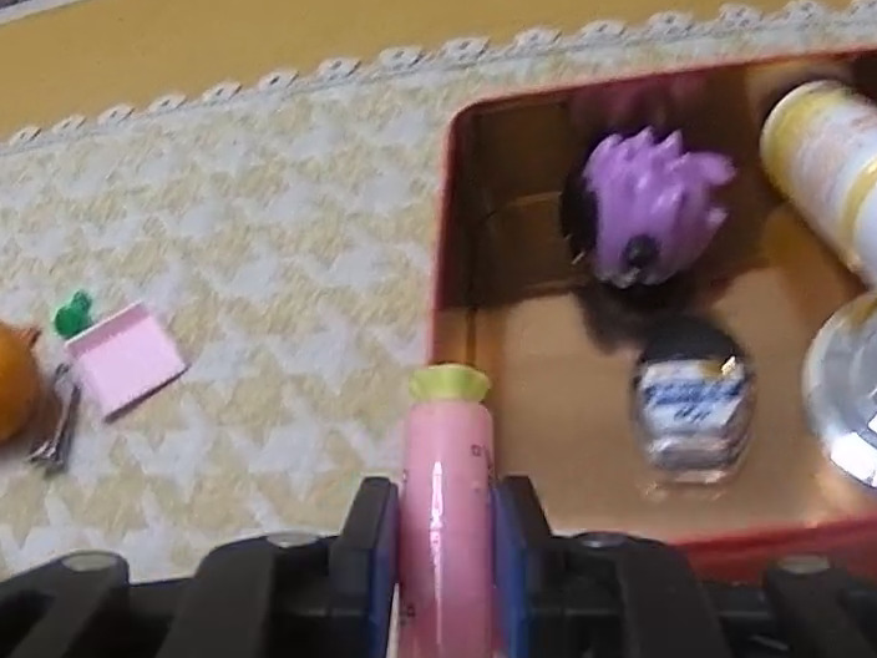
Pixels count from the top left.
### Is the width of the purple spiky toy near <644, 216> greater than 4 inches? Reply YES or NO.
NO.

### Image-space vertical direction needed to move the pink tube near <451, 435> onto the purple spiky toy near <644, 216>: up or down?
Up.

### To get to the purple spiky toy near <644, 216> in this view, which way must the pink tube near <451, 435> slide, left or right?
Right.

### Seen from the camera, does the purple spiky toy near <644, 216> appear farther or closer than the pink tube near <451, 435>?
Farther.

